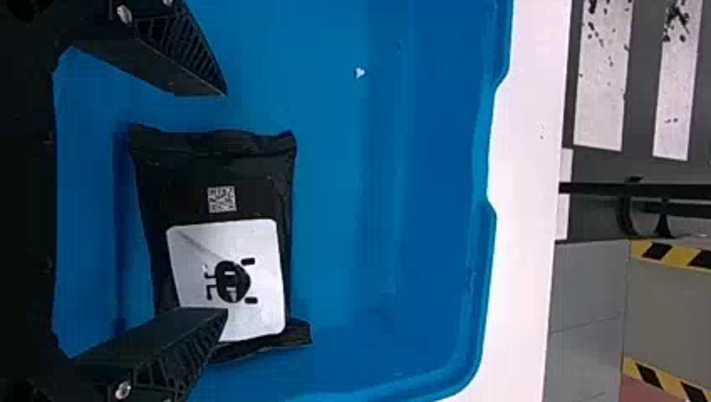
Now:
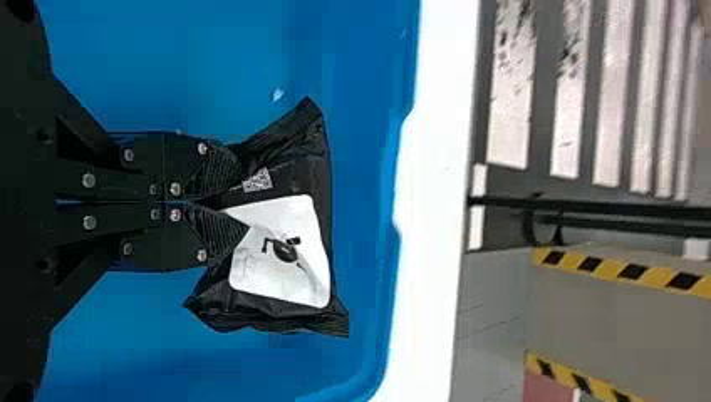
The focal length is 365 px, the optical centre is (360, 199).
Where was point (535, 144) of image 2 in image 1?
[633, 124]
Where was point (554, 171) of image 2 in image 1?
[656, 152]
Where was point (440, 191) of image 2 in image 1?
[532, 170]
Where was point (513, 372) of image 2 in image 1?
[608, 377]
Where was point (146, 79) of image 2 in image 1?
[233, 60]
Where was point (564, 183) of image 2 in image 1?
[669, 165]
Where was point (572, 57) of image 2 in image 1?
[682, 18]
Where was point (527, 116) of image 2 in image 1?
[623, 92]
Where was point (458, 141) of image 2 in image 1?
[553, 114]
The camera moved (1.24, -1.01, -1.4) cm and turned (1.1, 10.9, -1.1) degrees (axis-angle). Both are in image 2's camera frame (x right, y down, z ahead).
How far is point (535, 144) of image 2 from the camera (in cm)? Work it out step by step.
In image 1: (633, 124)
Lens distortion: small
With the camera's turn undone = (633, 124) rotated by (-1.1, -10.9, 1.1) degrees = (538, 143)
Disparity in x = 538 − 535 = 3 px, too small to triangulate
Depth ≈ 210.1 cm
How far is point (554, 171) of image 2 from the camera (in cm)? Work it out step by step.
In image 1: (656, 152)
Lens distortion: small
With the camera's turn undone = (656, 152) rotated by (-1.1, -10.9, 1.1) degrees = (555, 169)
Disparity in y = 169 − 171 = -2 px, too small to triangulate
Depth ≈ 226.6 cm
